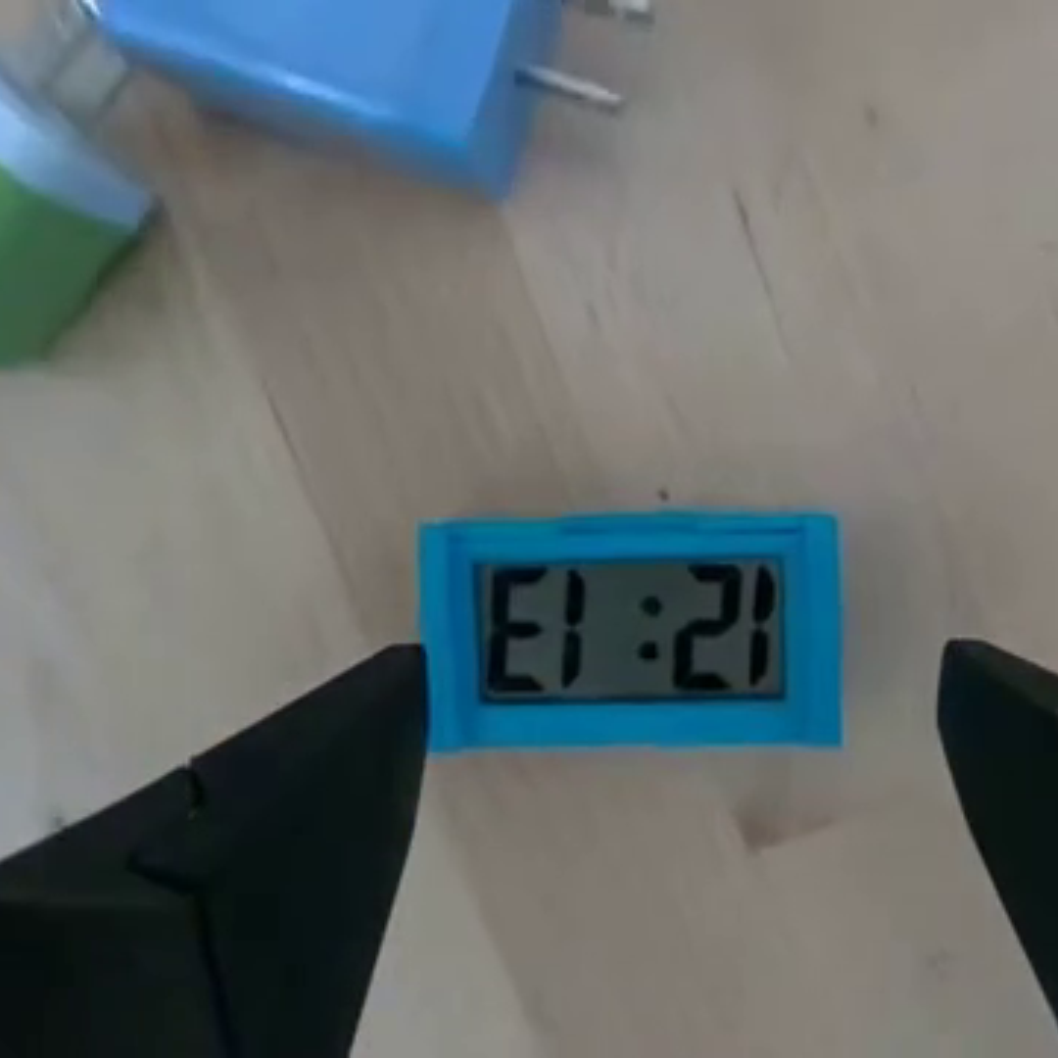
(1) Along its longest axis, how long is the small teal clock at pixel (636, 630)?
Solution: 6 cm.
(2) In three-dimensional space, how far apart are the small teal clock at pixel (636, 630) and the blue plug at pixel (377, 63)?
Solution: 9 cm.
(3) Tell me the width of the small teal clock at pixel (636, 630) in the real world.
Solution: 3 cm.
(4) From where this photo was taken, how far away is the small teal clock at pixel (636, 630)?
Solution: 15 cm.
